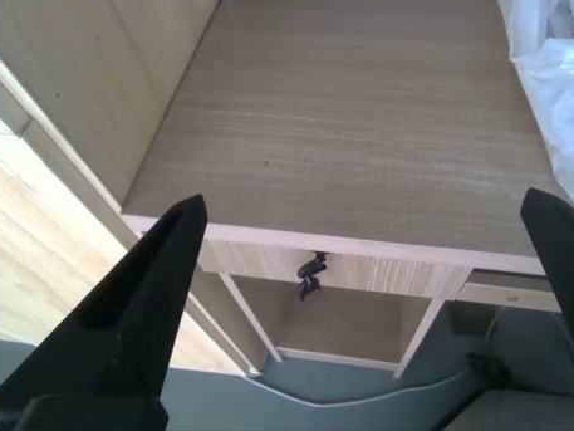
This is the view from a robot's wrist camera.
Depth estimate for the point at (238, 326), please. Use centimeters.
Roughly 72.4 cm.
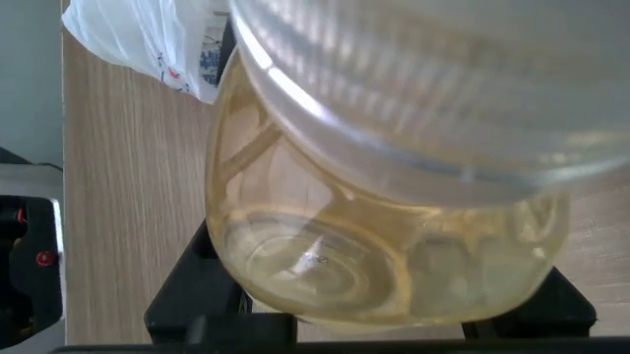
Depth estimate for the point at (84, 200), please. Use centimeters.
Roughly 27.9 cm.
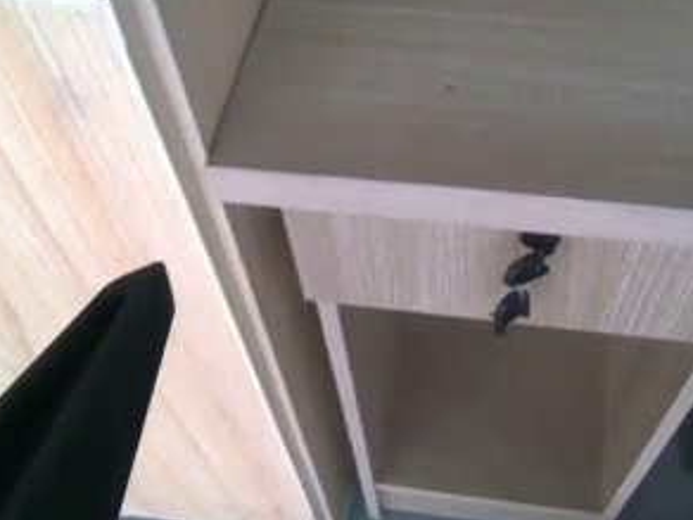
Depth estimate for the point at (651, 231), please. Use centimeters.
Roughly 37.0 cm.
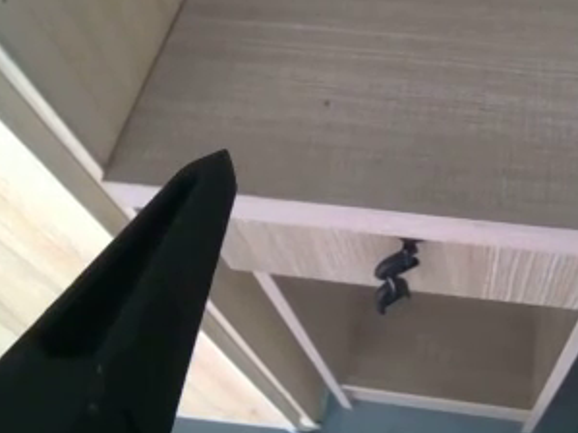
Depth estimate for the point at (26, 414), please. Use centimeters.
Roughly 8.0 cm.
